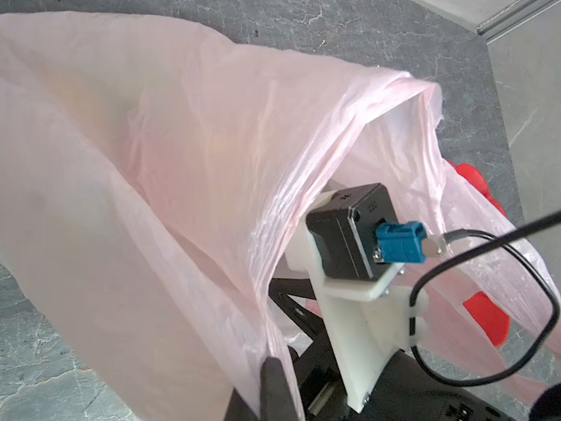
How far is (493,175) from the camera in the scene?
0.657m

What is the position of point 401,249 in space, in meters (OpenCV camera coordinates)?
(0.051, 0.015, 0.141)

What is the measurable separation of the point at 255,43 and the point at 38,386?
39.8 cm

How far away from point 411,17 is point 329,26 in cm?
22.4

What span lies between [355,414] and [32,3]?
15.73 inches

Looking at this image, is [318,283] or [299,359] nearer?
[318,283]

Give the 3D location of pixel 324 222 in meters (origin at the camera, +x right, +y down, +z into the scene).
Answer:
(0.018, 0.004, 0.137)

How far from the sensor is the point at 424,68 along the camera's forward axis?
23.52 inches

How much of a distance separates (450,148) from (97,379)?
2.005 ft

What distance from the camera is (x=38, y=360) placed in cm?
24.7

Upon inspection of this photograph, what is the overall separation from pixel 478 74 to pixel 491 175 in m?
0.210

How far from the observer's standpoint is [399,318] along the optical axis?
0.172 metres

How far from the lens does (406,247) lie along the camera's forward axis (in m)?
0.140

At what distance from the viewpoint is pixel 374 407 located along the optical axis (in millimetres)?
158

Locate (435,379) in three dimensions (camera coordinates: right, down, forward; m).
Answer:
(0.072, 0.074, 0.161)

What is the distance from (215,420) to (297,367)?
50 millimetres

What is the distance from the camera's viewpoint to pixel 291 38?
1.447 feet

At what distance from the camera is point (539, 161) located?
2.370 feet

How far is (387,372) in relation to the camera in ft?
0.537
